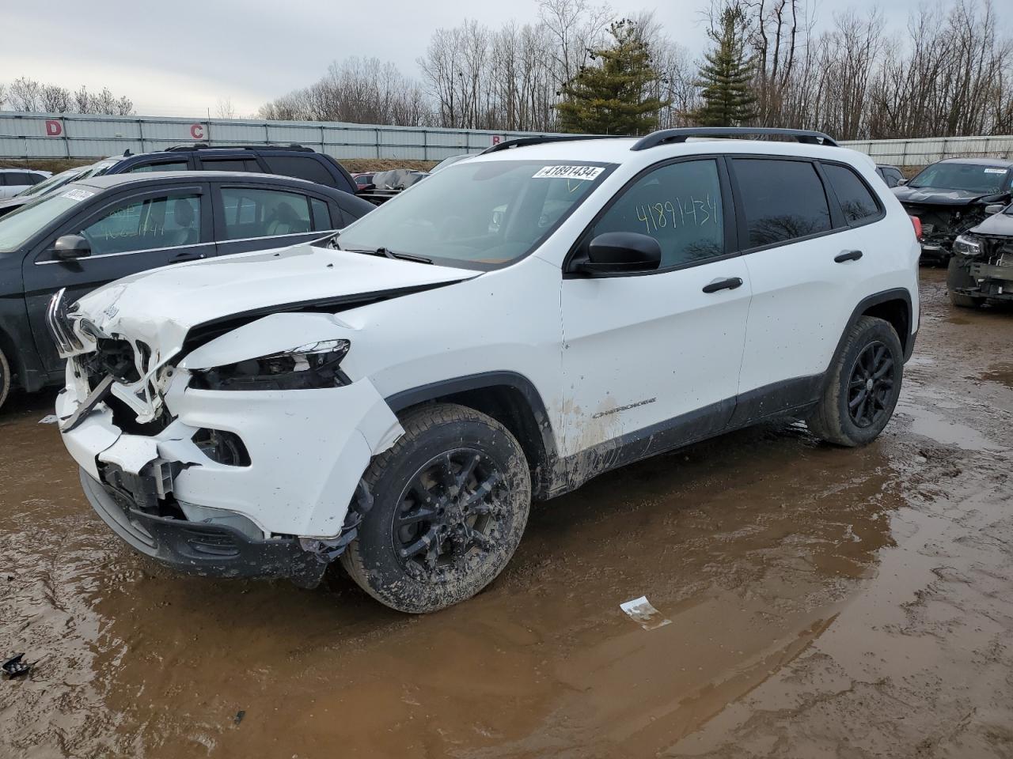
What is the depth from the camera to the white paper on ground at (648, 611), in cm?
314.5
